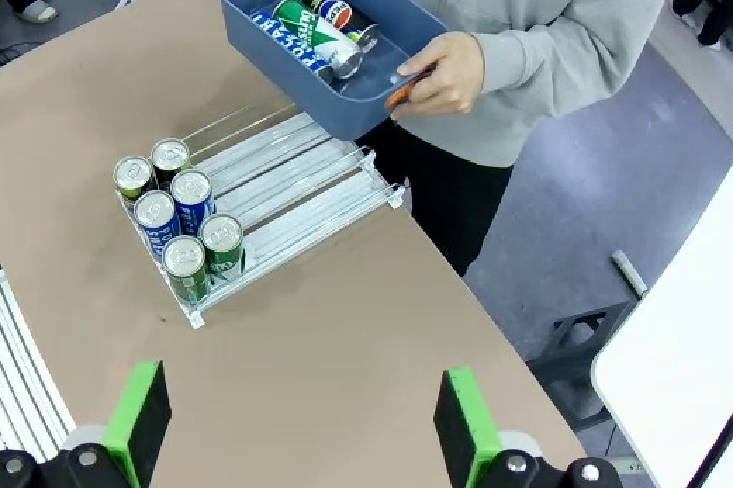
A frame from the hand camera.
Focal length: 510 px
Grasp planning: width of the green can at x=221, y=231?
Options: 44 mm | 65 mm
44 mm
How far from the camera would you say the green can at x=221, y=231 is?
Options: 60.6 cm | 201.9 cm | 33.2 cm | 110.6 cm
60.6 cm
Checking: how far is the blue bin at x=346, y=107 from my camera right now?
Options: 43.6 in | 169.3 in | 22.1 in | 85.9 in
22.1 in
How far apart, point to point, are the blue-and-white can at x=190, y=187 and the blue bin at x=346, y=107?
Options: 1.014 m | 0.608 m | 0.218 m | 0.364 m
0.218 m
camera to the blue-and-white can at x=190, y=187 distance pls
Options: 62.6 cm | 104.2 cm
62.6 cm
